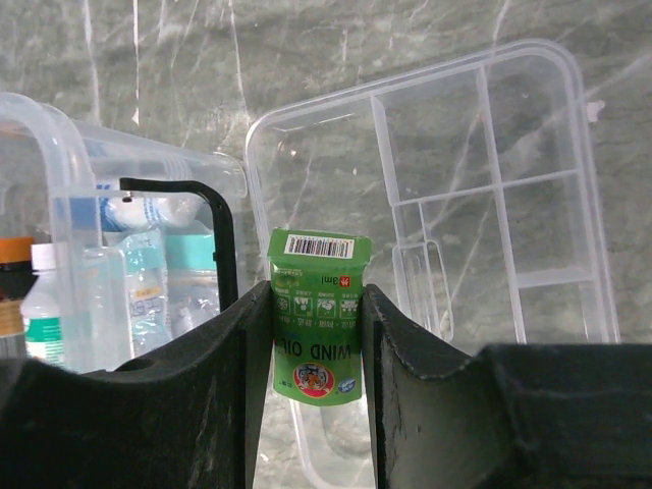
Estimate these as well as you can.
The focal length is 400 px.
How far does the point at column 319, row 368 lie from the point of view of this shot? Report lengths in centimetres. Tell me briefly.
13.8cm or so.
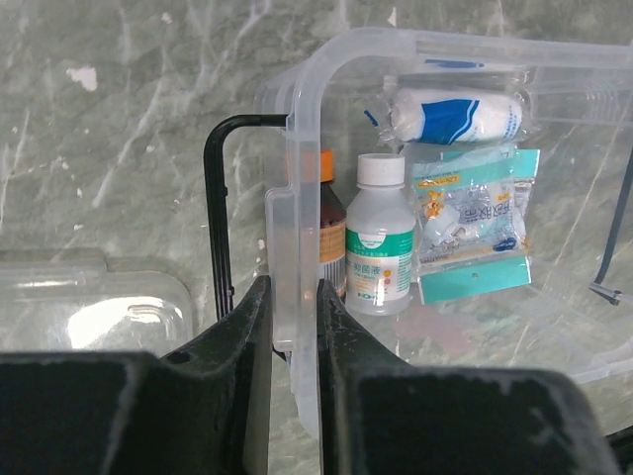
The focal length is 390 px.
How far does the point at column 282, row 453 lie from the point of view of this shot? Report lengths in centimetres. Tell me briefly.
32.4cm or so.
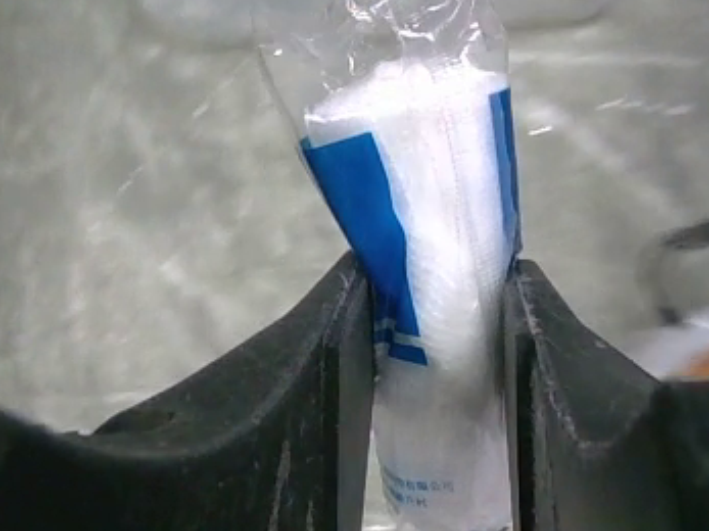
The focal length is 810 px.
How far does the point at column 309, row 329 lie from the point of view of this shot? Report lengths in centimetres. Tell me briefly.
11.0cm or so.
